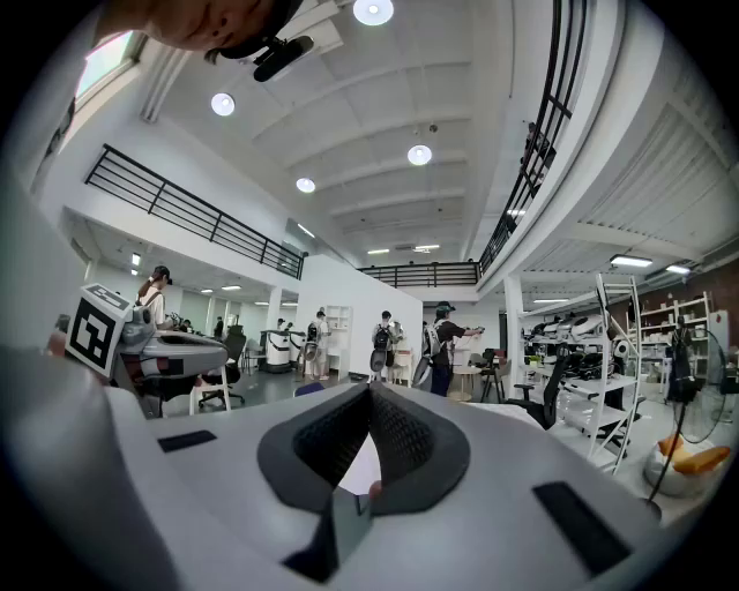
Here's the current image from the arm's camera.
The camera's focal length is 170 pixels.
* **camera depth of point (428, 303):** 5.88 m.
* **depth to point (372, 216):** 7.19 m.
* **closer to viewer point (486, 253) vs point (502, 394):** Point (502, 394).
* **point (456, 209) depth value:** 6.21 m.
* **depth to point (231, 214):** 3.51 m.
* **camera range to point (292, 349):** 4.56 m.
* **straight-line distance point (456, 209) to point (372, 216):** 3.53 m.
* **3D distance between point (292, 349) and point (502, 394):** 5.13 m.
